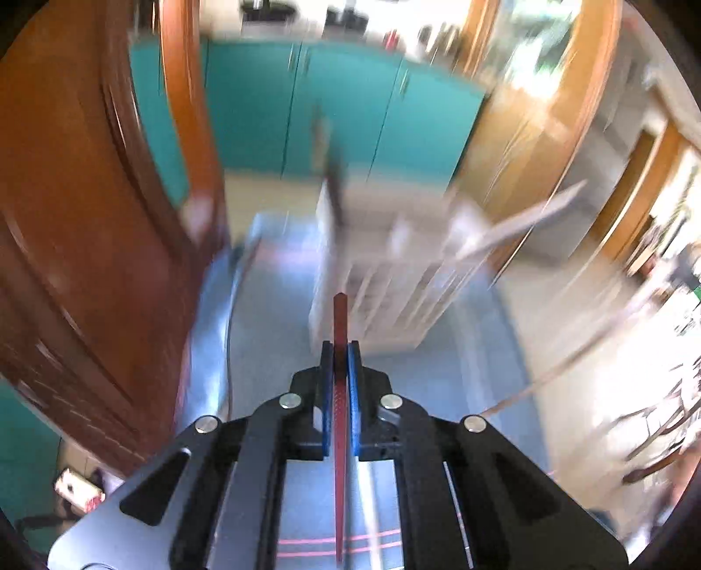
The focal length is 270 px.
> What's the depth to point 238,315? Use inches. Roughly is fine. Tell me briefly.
About 11 in.
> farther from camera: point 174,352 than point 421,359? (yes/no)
no
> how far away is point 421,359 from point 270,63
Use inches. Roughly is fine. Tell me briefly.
approx 46 in
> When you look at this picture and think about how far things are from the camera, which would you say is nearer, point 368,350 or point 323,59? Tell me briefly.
Pretty sure it's point 368,350.
